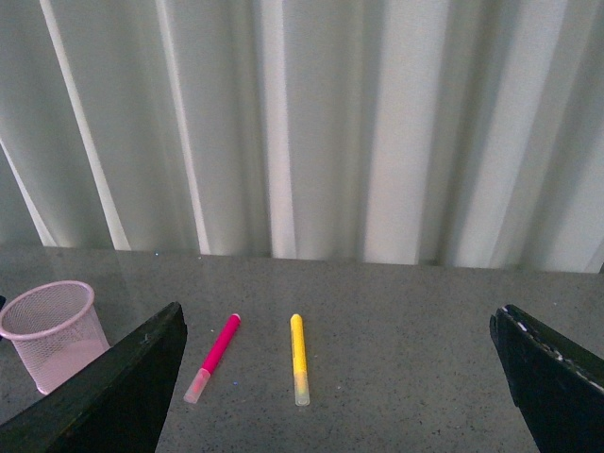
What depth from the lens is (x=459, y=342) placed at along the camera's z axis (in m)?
0.474

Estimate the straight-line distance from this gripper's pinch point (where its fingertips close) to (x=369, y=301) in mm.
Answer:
463

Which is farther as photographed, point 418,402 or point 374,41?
point 374,41

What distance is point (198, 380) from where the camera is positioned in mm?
422

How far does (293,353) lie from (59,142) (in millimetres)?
519

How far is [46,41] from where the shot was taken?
0.536m

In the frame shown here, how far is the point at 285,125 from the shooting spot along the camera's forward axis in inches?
20.82

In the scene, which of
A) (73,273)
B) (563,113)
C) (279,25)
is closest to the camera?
(279,25)

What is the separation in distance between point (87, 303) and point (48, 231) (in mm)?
368

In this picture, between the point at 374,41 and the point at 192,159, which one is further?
the point at 192,159

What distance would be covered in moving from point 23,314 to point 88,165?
1.068 ft

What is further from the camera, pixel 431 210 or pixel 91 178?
pixel 91 178

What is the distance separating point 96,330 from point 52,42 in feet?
1.377

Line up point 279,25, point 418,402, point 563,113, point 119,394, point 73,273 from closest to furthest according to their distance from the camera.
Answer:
point 119,394 < point 418,402 < point 279,25 < point 563,113 < point 73,273

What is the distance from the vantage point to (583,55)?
1.575 feet

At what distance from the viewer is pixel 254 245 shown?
2.297 feet

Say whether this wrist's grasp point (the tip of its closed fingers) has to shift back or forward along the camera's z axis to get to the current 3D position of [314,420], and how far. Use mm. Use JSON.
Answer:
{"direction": "forward", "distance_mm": 284}

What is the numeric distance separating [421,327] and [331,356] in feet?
0.432

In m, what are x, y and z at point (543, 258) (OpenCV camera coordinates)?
(0.410, 0.046, 0.634)

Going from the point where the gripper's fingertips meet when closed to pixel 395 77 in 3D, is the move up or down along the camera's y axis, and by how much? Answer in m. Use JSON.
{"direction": "up", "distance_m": 0.226}

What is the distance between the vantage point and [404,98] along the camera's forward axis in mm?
505

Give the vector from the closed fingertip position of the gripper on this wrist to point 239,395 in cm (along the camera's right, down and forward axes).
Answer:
(-7.7, 15.8, 31.1)

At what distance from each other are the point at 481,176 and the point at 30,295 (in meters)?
0.607

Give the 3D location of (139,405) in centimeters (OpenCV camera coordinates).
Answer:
(-3.4, 3.6, 7.7)

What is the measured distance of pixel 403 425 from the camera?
1.240 feet

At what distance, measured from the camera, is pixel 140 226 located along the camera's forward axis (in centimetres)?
67.1

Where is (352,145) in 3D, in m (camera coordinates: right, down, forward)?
(0.077, -0.132, 0.579)
